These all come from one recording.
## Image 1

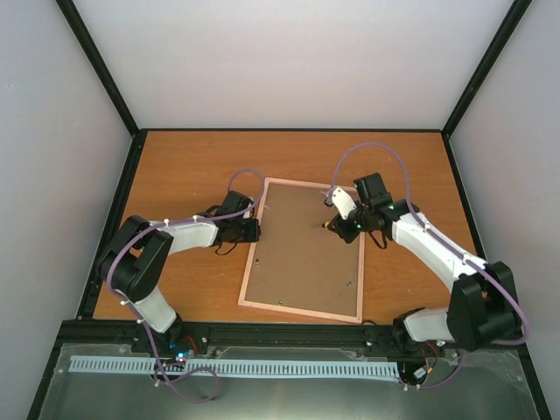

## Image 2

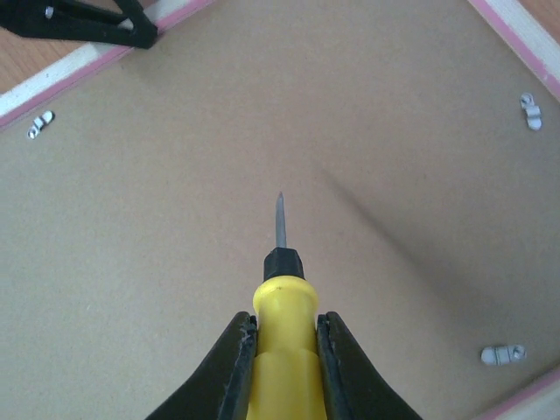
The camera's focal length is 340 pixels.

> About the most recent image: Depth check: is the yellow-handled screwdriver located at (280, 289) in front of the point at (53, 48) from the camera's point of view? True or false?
true
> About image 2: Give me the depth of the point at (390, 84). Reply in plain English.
22.5 cm.
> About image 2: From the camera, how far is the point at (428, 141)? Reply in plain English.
21.5 cm from the camera.
